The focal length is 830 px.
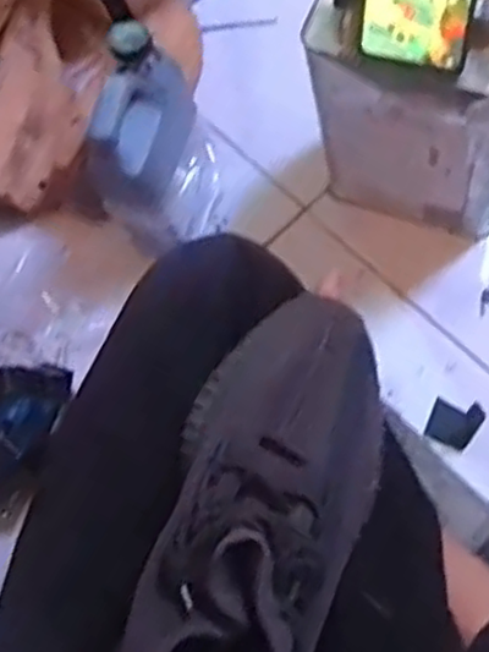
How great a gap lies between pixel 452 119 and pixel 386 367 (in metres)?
0.236

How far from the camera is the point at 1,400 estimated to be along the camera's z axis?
754 millimetres

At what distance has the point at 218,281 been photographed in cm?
55.7

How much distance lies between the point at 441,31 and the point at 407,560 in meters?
0.355

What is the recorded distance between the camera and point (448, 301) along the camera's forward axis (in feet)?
2.420

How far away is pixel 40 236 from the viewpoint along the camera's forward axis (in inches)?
32.22

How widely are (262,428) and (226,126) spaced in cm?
42.5

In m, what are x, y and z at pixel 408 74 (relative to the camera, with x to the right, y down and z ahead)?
(0.117, -0.180, 0.567)

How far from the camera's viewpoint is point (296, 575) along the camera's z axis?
0.474 meters

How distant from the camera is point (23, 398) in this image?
75.2 centimetres

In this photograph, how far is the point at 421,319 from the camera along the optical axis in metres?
0.737

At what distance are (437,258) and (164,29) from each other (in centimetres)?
37.9

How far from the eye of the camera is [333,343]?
0.517 metres

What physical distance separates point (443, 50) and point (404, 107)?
0.063 m

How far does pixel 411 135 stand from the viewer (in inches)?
24.46

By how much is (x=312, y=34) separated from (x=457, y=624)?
16.39 inches

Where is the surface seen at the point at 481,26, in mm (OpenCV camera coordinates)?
(166, -211, 546)

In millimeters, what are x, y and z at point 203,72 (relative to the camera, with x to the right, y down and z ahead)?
(-43, -262, 845)
